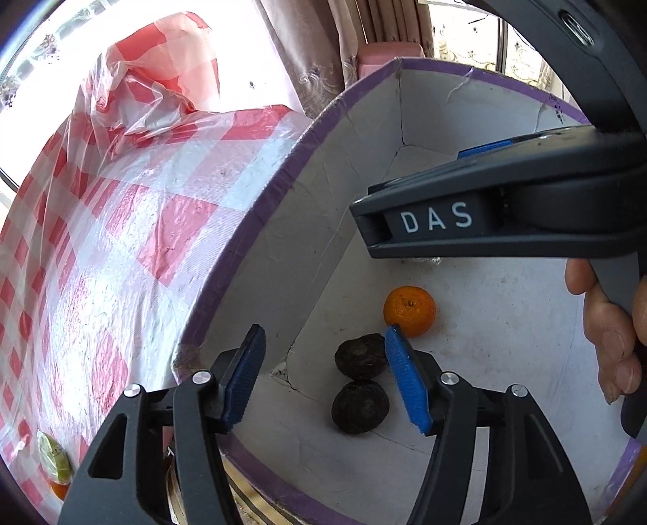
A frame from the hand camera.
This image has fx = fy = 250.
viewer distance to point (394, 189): 67 mm.
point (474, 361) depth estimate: 156 mm.
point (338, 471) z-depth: 93 mm.
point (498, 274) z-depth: 177 mm.
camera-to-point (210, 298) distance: 106 mm.
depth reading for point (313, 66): 715 mm.
